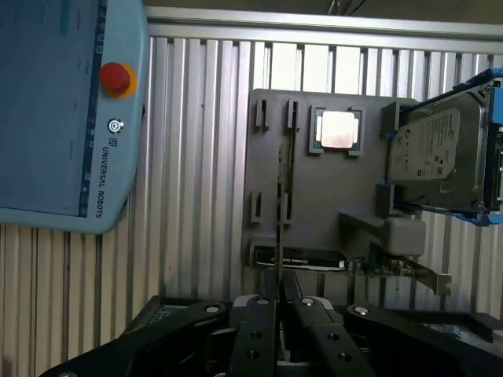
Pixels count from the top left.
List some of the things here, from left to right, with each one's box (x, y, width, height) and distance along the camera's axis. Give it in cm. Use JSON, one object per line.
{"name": "CPU processor chip", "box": [321, 111, 34, 37], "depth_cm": 36.2}
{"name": "silver hard drive", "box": [387, 82, 112, 132], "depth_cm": 27.9}

